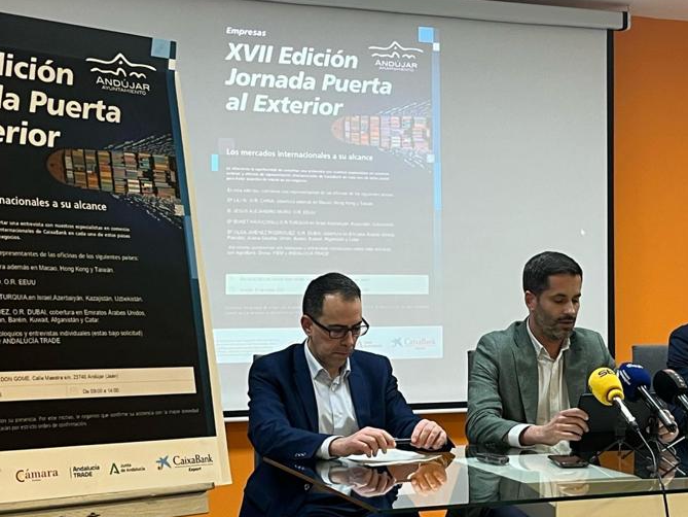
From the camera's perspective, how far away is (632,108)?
6.07m

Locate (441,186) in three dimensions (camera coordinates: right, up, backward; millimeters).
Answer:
(435, 319, -5651)

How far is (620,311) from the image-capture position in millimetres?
6069

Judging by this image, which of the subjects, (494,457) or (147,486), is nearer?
(147,486)

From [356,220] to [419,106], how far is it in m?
0.59

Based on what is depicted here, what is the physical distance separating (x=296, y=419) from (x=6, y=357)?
1334 millimetres

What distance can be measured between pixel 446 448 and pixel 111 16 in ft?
8.24

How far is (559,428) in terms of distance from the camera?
11.1 ft

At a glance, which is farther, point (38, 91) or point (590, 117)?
point (590, 117)

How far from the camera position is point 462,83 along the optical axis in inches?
223

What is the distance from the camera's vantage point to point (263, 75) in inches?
212

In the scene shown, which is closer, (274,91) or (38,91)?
(38,91)

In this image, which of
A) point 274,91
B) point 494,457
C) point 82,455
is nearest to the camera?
point 82,455

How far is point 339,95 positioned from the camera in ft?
18.0

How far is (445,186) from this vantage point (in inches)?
223

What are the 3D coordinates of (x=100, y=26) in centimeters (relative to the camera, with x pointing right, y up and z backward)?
(-97, 93, -520)

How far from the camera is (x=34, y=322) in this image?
101 inches

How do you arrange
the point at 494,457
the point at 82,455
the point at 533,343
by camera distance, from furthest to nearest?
the point at 533,343
the point at 494,457
the point at 82,455

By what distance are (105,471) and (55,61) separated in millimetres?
844

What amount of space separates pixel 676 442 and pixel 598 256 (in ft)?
8.34

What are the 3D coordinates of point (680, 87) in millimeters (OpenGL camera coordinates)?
(1656, 845, -6151)

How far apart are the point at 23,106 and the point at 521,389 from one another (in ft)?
6.04

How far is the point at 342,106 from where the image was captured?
551 centimetres
